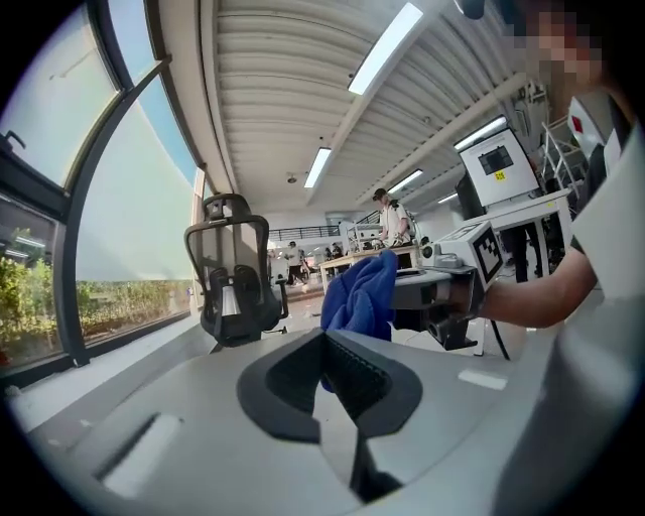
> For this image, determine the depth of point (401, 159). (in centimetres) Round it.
305 cm
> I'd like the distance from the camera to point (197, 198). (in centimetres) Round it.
175 cm
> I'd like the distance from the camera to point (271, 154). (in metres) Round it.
2.45 m
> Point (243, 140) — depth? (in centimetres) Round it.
196 cm
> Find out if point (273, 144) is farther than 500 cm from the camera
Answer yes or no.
No
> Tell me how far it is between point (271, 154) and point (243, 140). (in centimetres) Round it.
59 cm
